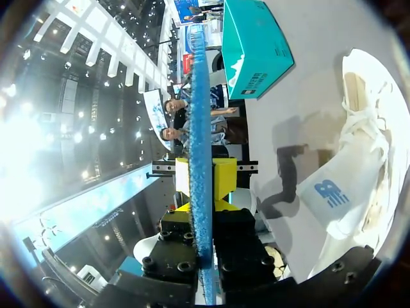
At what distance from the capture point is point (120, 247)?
149.05 inches

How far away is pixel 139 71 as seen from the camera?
567.4 cm

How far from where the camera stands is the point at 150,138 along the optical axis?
675.9 centimetres

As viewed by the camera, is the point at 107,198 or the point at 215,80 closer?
the point at 215,80

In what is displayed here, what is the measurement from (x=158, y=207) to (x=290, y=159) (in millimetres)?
7156

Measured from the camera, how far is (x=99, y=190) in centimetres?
359.4

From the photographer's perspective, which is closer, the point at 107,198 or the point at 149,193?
the point at 107,198

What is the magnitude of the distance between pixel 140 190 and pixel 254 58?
22.302 ft

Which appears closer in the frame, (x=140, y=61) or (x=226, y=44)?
(x=226, y=44)

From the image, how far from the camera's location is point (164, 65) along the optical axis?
6591 mm

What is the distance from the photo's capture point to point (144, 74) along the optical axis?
6.02 meters

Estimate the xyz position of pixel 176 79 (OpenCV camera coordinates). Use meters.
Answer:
(-1.723, -3.766, 6.654)

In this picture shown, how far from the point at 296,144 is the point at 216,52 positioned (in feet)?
9.85

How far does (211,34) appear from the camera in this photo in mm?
4202

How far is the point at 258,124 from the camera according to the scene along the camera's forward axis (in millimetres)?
648

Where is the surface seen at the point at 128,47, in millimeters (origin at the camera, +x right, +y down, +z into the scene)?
(-3941, -4963, 4484)

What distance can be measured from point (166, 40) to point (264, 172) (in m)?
9.11
